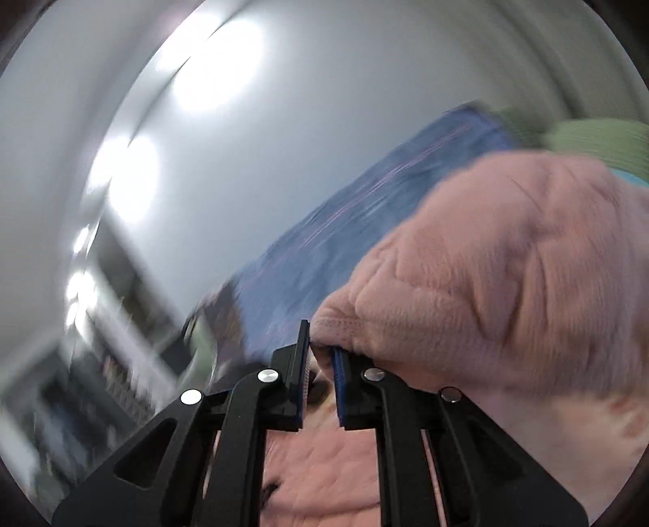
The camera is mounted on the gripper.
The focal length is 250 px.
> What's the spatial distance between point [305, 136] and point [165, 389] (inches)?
126.6
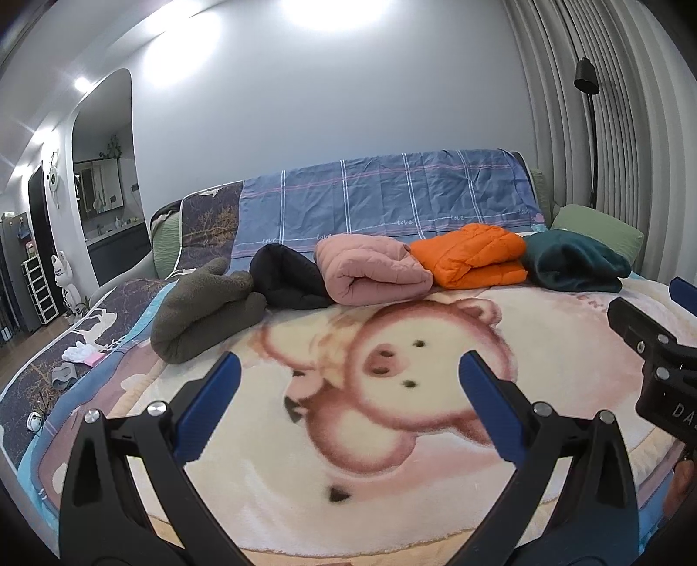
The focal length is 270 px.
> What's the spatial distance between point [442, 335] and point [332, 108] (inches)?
53.1
